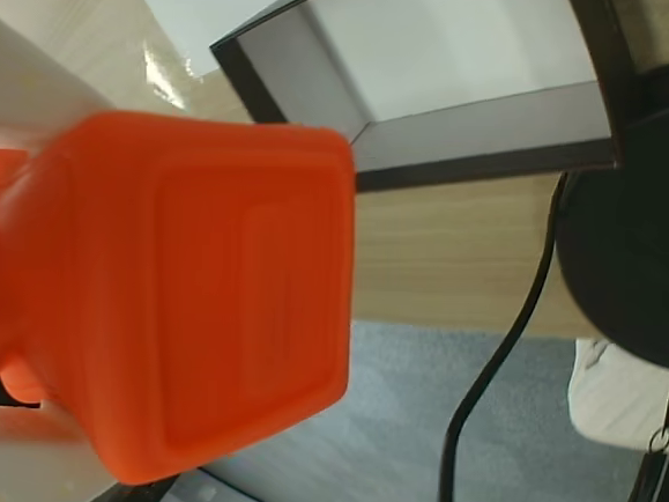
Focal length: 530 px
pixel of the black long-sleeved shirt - Black long-sleeved shirt not visible
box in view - True
